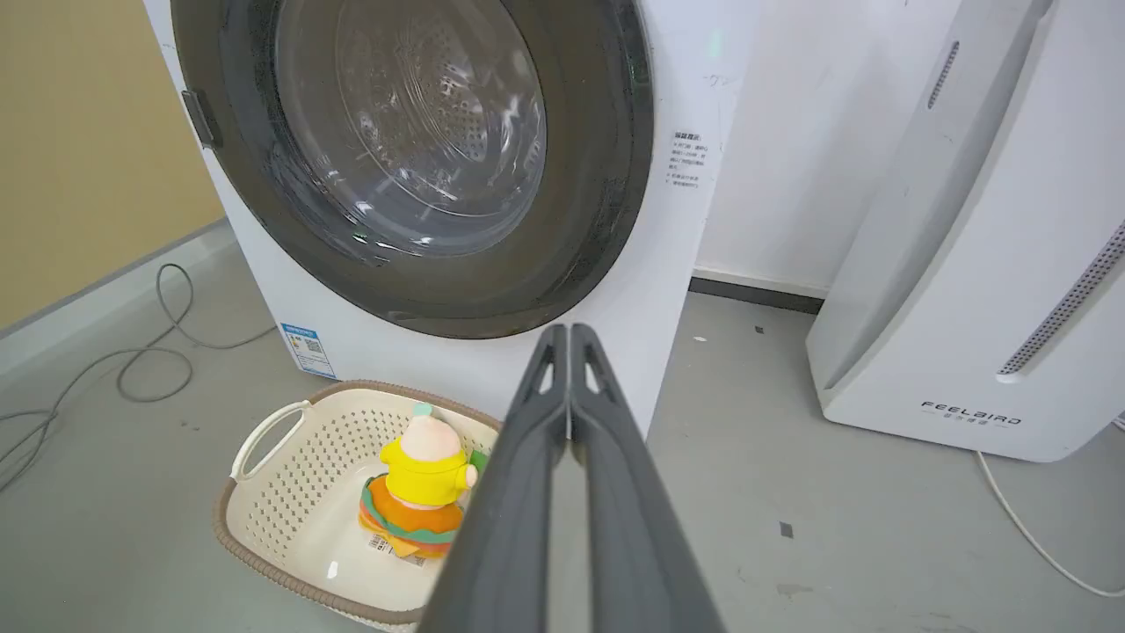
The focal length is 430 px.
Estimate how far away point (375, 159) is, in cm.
50.7
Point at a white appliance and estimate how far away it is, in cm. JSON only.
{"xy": [967, 344], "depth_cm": 56.6}
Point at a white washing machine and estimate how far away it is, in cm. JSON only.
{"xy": [462, 146], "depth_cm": 46.8}
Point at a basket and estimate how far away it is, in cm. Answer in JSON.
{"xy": [286, 526], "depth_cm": 53.0}
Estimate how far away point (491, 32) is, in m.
0.38
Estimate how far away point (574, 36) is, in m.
0.31
